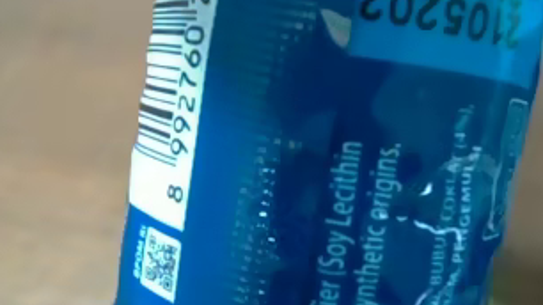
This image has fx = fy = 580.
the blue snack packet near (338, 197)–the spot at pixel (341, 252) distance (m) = 0.006
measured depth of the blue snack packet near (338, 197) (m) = 0.060
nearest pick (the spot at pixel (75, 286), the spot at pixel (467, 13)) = spot at pixel (467, 13)
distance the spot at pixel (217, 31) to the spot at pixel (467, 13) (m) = 0.027
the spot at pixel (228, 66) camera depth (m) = 0.063
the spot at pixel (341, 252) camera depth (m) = 0.060
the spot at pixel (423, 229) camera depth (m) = 0.061
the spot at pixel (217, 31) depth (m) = 0.063
